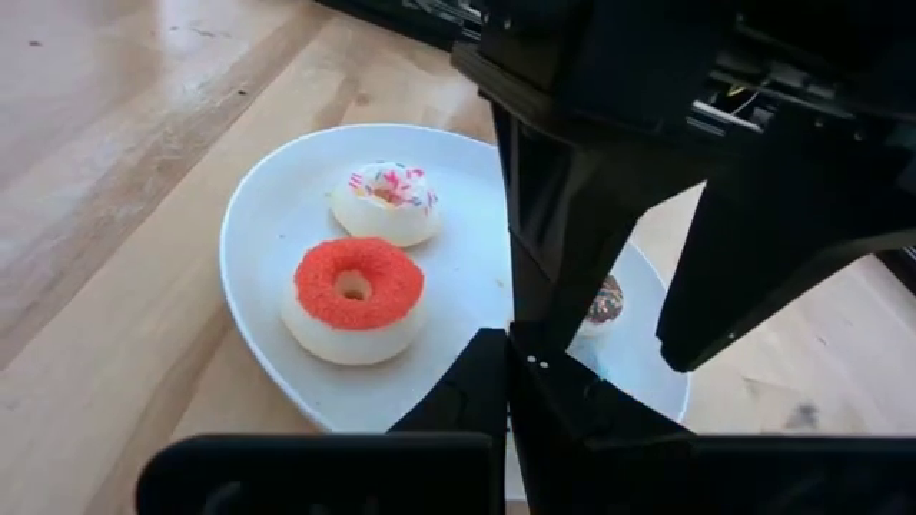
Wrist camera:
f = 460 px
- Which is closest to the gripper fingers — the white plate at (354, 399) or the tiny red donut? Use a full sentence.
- The hand is nearer to either the white plate or the tiny red donut, and that one is the white plate.
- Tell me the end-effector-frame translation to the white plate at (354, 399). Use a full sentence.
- The fingertips will meet the white plate at (354, 399) after a gripper-frame move of 4.3 cm left, 3.3 cm down and 2.0 cm forward.
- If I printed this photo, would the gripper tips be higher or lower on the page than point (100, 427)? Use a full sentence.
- In the photo, the gripper tips appear higher than point (100, 427).
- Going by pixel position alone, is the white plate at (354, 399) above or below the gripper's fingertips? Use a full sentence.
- The white plate at (354, 399) appears below the gripper's fingertips in the photo.
